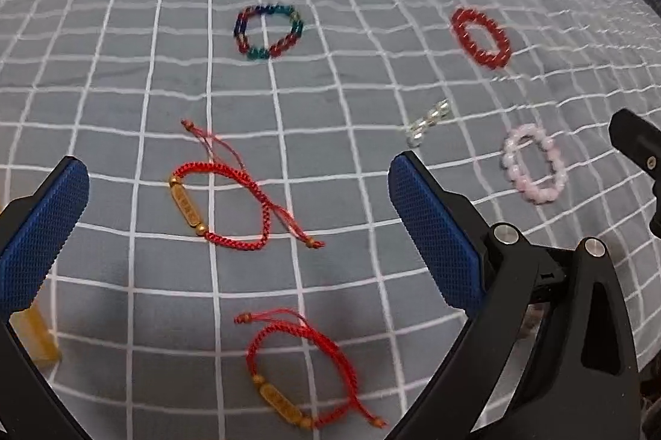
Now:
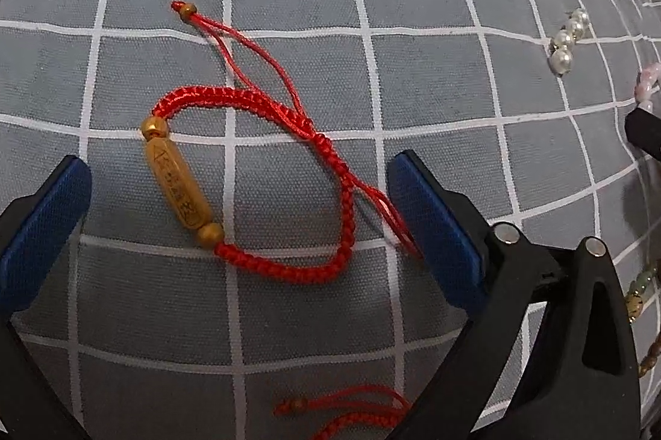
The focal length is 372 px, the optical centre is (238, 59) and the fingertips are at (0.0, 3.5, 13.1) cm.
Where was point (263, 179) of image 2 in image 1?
[227, 204]
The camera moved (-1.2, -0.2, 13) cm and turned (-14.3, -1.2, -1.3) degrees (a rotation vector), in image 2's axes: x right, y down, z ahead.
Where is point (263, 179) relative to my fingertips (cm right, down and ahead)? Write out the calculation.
In image 1: (227, 204)
Lens distortion: too large to triangulate
Estimated depth ≈ 10.7 cm
Right of the camera = (x - centre x) · depth / focal length = (263 - 238) · 10.7 / 372 = 0.7 cm
Down from the camera = (y - centre y) · depth / focal length = (179 - 59) · 10.7 / 372 = 3.5 cm
Offset = (right, down, depth) - fingertips = (0.7, 3.5, 10.7) - (0.0, 3.5, 13.1) = (0.7, 0.0, -2.4) cm
Would the fingertips close on that exact spot? yes
